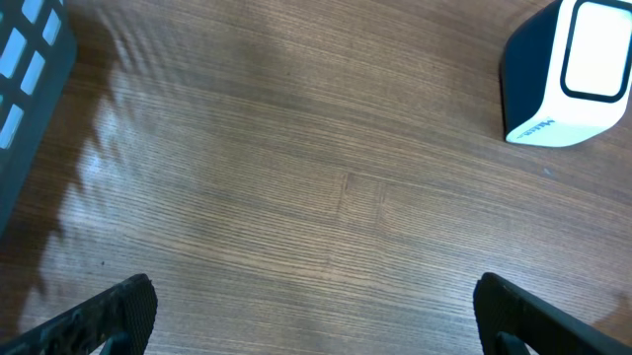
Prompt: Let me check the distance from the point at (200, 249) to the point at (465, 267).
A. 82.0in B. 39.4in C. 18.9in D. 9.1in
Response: D

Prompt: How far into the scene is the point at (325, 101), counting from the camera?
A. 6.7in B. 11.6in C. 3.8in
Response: B

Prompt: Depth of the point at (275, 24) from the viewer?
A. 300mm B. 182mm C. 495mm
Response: A

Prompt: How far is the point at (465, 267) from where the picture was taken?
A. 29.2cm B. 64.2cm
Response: A

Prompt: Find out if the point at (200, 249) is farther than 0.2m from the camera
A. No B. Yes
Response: B

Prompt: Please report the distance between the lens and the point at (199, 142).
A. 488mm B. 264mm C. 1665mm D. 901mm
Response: B

